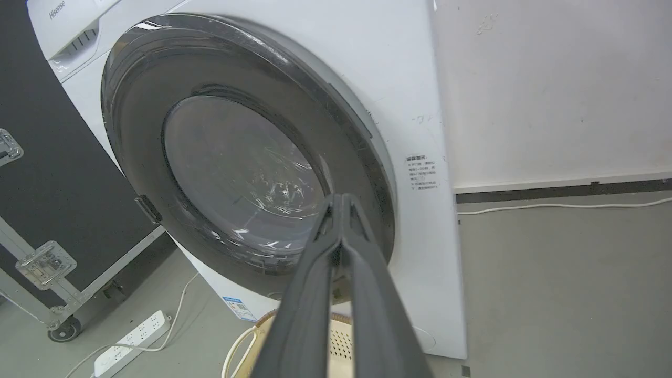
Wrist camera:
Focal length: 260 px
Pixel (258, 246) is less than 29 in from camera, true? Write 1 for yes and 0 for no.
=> 1
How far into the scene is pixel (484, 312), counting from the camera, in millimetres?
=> It's about 595 mm away.
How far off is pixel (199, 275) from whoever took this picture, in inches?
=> It's roughly 41.9 in from the lens.
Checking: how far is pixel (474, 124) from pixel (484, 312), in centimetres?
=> Roughly 51.1 cm in a straight line.
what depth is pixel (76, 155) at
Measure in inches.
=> 36.4 in from the camera.
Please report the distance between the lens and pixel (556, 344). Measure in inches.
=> Depth: 19.5 in.
